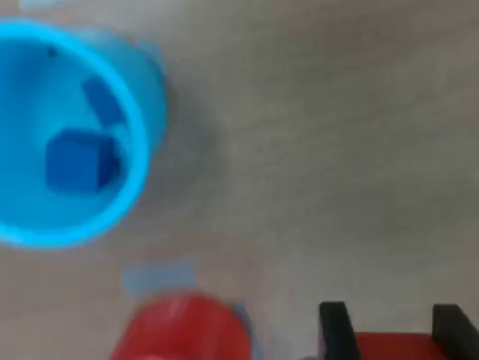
(1) Were the photo printed and hung upside down on a wall, which of the light blue cup or the blue cube at x=80, y=157 would be seen nearer the floor?
Solution: the light blue cup
(2) Which side edge, right or left, could the light blue cup reach only after the longer sideways trip?
Solution: right
(3) Where should a robot be, right or left of the light blue cup, to push it away from the side edge of the picture it's nearest?
Solution: left
(4) Which side edge, right or left, could the blue cube at x=80, y=157 reach only after the longer sideways trip?
Solution: right
